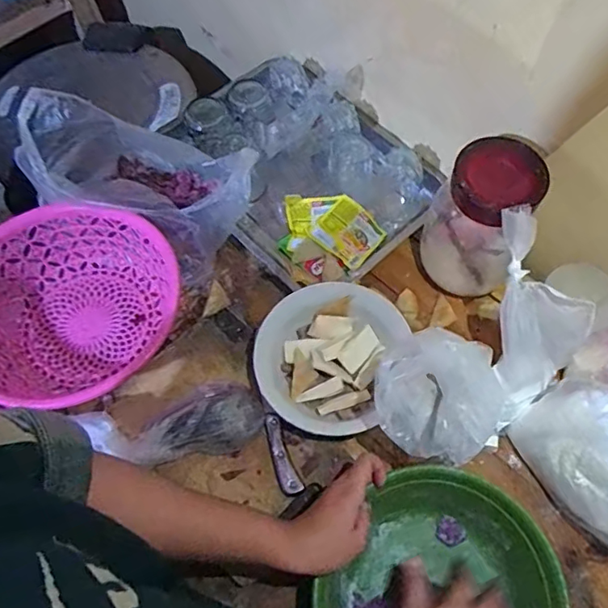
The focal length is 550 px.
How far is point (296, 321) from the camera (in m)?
0.644
